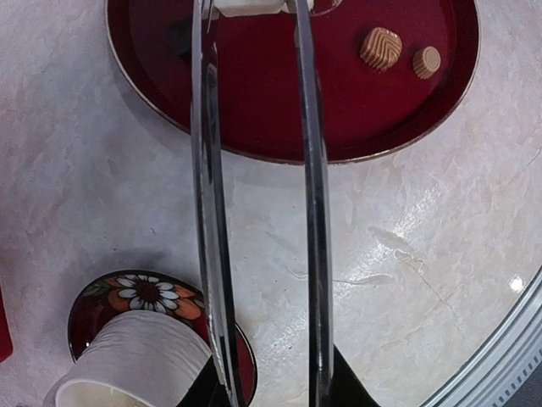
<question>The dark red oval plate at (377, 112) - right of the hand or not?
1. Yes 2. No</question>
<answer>1</answer>
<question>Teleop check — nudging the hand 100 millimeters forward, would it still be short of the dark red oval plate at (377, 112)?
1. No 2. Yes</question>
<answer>2</answer>
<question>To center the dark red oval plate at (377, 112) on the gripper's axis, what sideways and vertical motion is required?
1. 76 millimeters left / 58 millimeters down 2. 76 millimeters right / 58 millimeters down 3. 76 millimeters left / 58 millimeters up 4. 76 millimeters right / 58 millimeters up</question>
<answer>4</answer>
